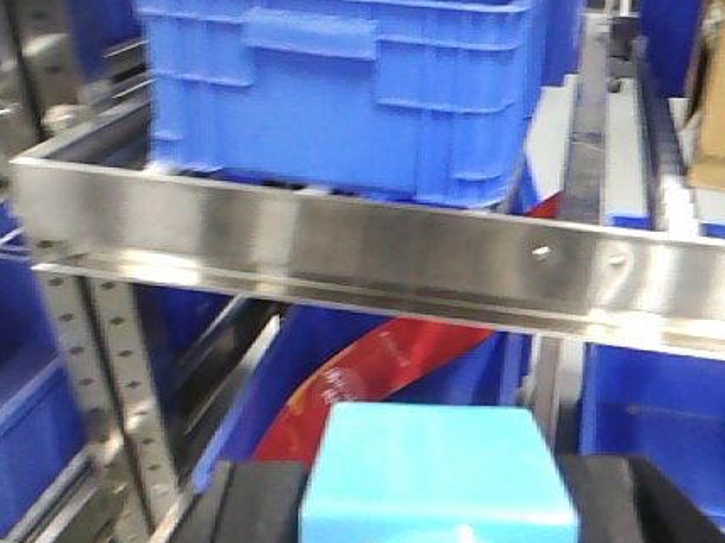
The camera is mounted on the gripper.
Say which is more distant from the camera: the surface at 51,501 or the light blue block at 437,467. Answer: surface at 51,501
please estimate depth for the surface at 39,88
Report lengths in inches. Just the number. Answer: 33.0
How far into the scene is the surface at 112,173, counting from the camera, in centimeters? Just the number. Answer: 70.4
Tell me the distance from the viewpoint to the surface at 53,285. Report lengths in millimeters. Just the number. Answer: 923
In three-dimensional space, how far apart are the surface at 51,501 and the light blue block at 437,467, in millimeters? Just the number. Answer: 1139
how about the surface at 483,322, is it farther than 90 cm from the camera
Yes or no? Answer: no
